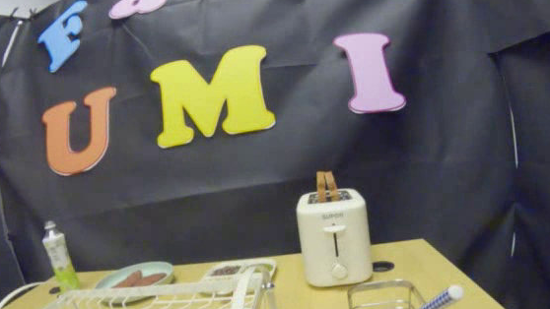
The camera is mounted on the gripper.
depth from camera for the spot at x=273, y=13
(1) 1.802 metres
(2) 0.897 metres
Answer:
2
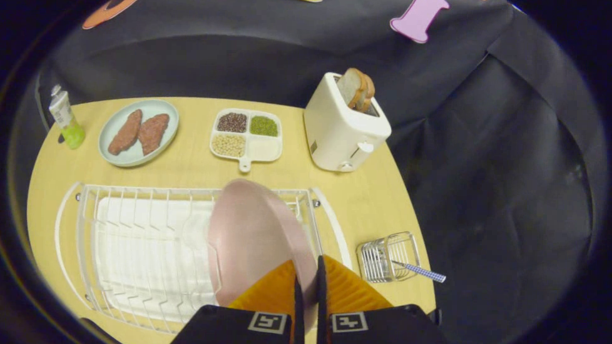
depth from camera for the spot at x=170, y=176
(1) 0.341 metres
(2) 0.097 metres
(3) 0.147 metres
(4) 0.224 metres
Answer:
1
